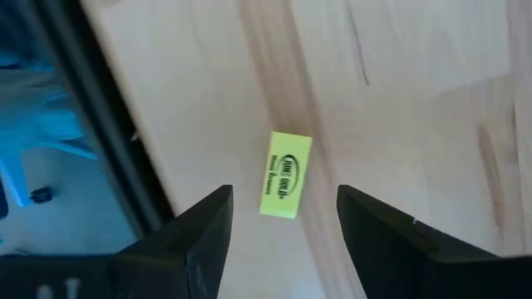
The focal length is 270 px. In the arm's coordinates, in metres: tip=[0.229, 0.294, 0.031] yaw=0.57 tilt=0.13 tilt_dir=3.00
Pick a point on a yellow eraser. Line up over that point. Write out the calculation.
Yellow eraser: at (284, 175)
Going straight down, the gripper lands at: (293, 159)
Gap right in the image ~ -0.004 m
Gap up in the image ~ -0.010 m
Image right, in the arm's axes = (cos(yaw), sin(yaw)) = (cos(0.57), sin(0.57)) = (0.842, 0.540)
Image up, in the arm's axes = (-sin(yaw), cos(yaw)) = (-0.540, 0.842)
Move = gap right * image right + gap up * image up = -0.004 * (0.842, 0.540) + (-0.010) * (-0.540, 0.842) = (0.002, -0.011) m
Goal = tip + move = (0.229, 0.294) + (0.002, -0.011) = (0.231, 0.283) m
Distance to move = sqrt(0.002**2 + (-0.011)**2) = 0.011 m
Lined up before the move (within 0.02 m)? 0.011 < 0.02, so yes
